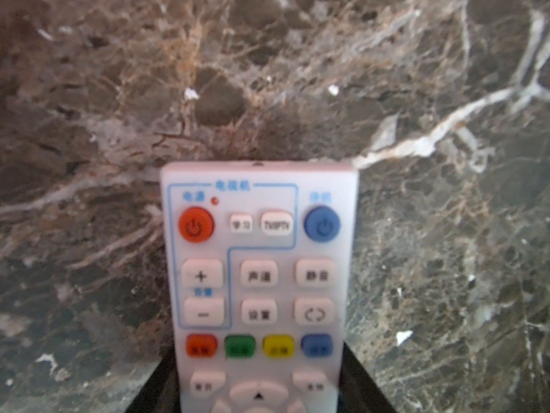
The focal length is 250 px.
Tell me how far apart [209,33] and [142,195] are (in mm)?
50

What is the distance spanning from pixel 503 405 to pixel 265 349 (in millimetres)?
159

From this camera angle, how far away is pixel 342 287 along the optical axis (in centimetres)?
6.5

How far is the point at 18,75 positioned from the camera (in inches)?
2.56

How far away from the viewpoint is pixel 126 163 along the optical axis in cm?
7.6

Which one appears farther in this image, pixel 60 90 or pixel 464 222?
pixel 464 222

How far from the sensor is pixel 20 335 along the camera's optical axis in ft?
0.266

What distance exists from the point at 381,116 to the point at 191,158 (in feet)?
0.219

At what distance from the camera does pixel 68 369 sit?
0.287 feet

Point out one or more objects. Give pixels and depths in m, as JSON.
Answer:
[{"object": "remote", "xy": [260, 259], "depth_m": 0.062}]

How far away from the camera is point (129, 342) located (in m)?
0.090

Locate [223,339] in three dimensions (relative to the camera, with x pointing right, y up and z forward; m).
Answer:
(-0.014, -0.032, 0.066)

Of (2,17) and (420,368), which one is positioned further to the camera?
(420,368)

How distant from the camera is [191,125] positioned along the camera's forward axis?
0.256 feet

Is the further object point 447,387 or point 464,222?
point 447,387

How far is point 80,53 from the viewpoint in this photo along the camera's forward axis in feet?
0.220

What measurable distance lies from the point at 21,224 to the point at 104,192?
2.6 cm

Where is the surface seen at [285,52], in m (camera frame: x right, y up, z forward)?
(0.003, 0.045, 0.080)
